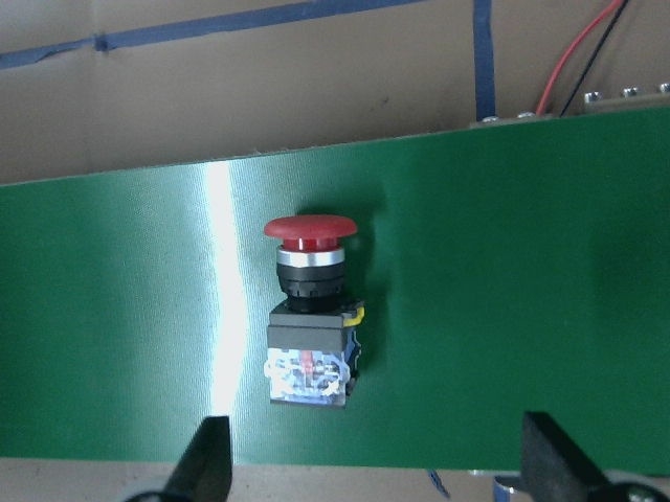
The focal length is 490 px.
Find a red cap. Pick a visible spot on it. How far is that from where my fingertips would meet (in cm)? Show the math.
Where the fingertips would meet: pixel (372, 426), depth ≈ 16.0 cm
Red cap: pixel (306, 232), depth ≈ 19.9 cm
Forward = object depth - fingertip depth = 19.9 - 16.0 = 3.9 cm
Right of the fingertips ≈ -2.4 cm
Down from the fingertips ≈ -6.5 cm
Straight-line distance = √(forward² + right² + down²) = √(3.9² + (-2.4)² + (-6.5)²) = 8.0 cm
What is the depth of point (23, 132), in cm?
33.3
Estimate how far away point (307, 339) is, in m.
0.202
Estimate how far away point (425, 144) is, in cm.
21.1
